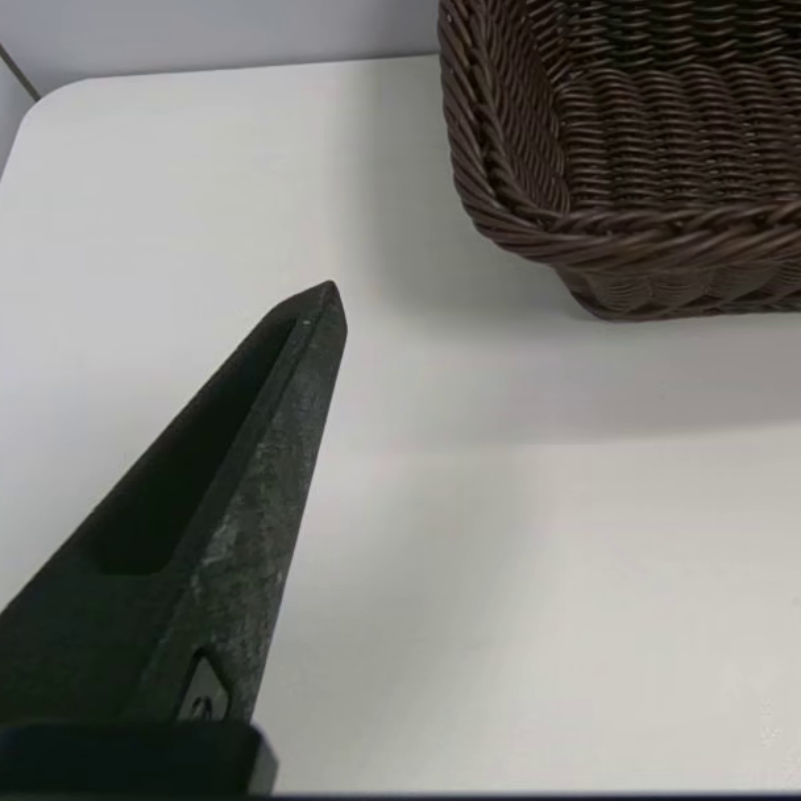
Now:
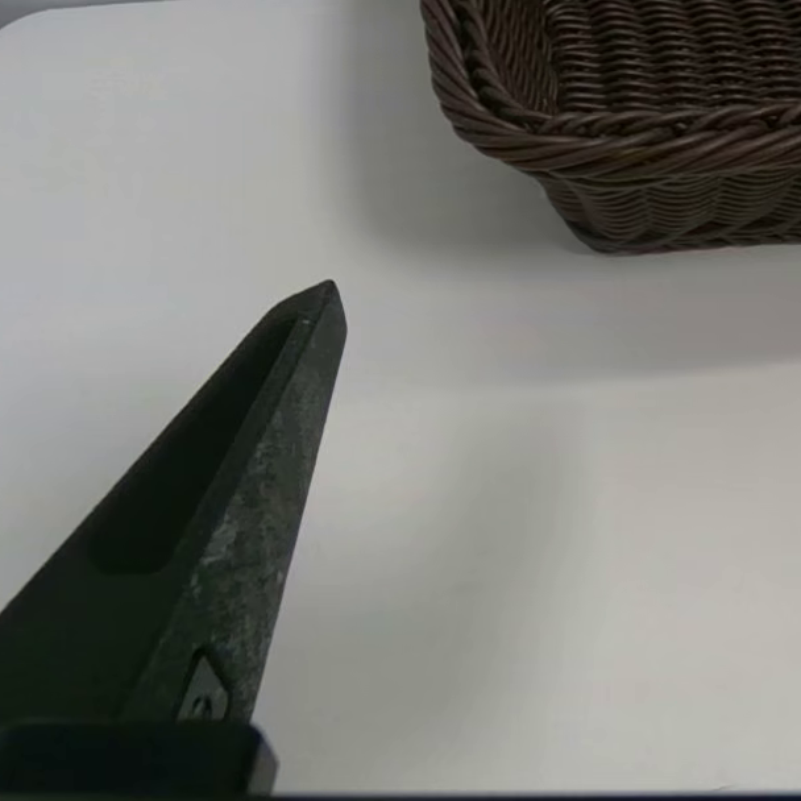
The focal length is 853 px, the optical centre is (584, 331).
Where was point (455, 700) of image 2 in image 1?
[468, 743]
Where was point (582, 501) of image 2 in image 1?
[586, 556]
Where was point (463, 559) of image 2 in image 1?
[475, 610]
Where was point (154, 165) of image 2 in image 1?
[187, 231]
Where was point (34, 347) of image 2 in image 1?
[76, 405]
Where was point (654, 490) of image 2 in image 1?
[652, 547]
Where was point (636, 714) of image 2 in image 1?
[635, 758]
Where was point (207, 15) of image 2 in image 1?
[235, 86]
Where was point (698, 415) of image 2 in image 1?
[694, 476]
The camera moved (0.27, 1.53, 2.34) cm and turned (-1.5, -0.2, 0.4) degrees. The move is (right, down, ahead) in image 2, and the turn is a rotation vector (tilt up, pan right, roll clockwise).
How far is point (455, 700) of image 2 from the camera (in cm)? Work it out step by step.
Match in image 1: (468, 743)
Lens distortion: small
Without the rotation = (468, 743) rotated by (1.5, 0.2, -0.4) degrees = (475, 716)
Shift in x = 475 - 455 = 20 px
Pixels from centre = 475 - 584 = -109 px
Depth = (focal length * move right - pixels from centre * move ahead) / shift = (853 * 0.27 - (-109) * 2.34) / 20 = (230.31 - (-255.06)) / 20 = 485.37 / 20 = 24.3 cm
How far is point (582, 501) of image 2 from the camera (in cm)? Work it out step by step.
Match in image 1: (586, 556)
Lens distortion: small
Without the rotation = (586, 556) rotated by (1.5, 0.2, -0.4) degrees = (590, 532)
Shift in y = 532 - 501 = 31 px
Pixels from centre = 532 - 331 = 201 px
Depth = (focal length * move down - pixels from centre * move ahead) / shift = (853 * 1.53 - 201 * 2.34) / 31 = (1305.09 - 470.34) / 31 = 834.75 / 31 = 26.9 cm
